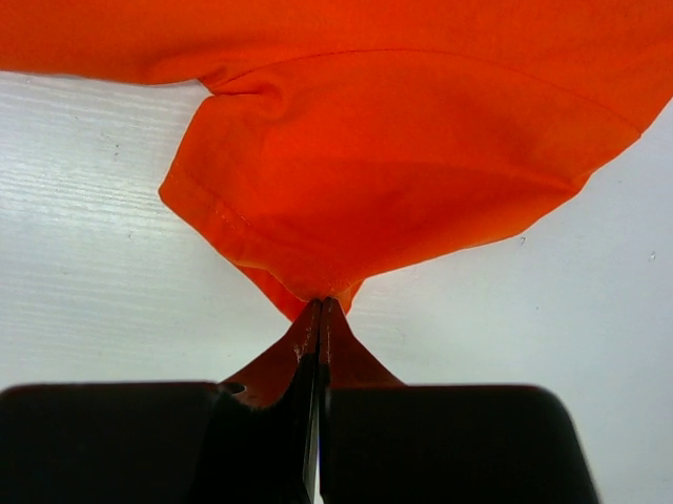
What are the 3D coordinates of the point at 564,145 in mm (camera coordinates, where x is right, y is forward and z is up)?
(109, 199, 53)

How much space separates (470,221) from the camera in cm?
21.2

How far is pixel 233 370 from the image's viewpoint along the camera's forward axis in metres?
0.239

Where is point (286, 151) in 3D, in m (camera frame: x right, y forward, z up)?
(-0.024, 0.191, 0.047)

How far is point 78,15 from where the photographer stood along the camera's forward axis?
0.153 m

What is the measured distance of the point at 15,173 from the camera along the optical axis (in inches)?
7.03

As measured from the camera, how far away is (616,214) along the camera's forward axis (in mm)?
236

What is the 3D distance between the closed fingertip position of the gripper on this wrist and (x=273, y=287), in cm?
7.1

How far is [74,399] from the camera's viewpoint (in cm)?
3.4

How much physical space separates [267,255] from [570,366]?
22.2 centimetres

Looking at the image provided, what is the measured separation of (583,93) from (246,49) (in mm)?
154

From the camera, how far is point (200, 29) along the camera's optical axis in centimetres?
16.0

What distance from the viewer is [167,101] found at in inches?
6.95

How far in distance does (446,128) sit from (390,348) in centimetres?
13.0

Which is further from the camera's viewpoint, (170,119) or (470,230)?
(470,230)

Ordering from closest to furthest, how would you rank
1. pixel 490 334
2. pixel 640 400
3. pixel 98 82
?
pixel 98 82 < pixel 490 334 < pixel 640 400

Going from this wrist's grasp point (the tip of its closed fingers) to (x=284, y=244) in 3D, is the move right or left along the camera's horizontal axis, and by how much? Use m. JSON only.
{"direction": "left", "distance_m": 0.021}

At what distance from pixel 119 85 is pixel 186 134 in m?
0.033

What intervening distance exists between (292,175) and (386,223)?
0.171 feet

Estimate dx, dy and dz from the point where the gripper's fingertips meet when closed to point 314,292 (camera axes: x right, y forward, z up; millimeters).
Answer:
(-6, 56, 1)

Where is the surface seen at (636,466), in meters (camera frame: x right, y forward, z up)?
(0.249, 0.343, -0.177)

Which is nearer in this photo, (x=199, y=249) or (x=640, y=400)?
(x=199, y=249)

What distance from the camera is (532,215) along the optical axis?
0.216 m

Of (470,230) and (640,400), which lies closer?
(470,230)

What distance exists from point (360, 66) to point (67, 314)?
0.187 meters

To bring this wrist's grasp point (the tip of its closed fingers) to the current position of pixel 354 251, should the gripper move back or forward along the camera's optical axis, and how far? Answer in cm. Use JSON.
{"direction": "forward", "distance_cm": 6.3}

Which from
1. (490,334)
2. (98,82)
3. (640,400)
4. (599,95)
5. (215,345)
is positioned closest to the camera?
(98,82)
